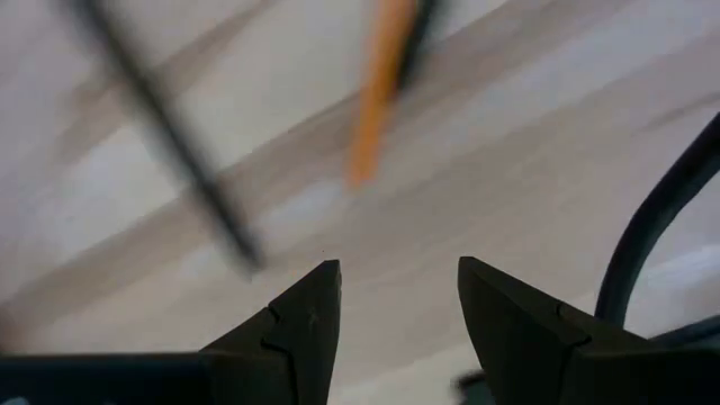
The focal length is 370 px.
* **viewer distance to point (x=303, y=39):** 146 millimetres
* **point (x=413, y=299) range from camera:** 192 millimetres
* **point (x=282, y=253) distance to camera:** 185 millimetres
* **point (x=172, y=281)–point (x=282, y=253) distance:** 65 millimetres
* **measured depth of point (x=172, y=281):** 196 millimetres
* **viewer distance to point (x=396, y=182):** 168 millimetres
